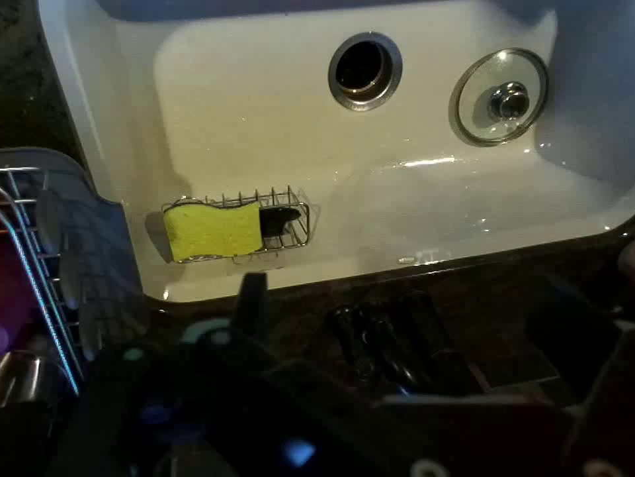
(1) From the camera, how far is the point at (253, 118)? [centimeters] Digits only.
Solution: 70.3
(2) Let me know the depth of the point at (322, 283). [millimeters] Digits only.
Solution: 632
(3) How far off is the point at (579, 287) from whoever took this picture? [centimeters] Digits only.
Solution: 74.0
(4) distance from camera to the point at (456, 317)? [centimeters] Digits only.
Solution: 71.5
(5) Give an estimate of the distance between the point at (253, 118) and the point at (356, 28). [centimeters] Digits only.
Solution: 19.0
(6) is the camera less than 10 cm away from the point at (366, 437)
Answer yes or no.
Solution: Yes.
